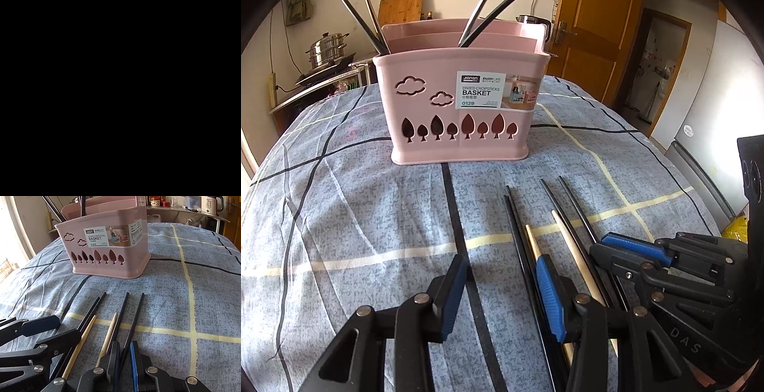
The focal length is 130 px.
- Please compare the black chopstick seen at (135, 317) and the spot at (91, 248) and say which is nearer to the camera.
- the black chopstick seen at (135, 317)
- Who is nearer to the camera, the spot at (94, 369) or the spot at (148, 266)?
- the spot at (94, 369)
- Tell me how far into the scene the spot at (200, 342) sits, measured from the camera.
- approximately 4.2 inches
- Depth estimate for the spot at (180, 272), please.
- approximately 7.7 inches
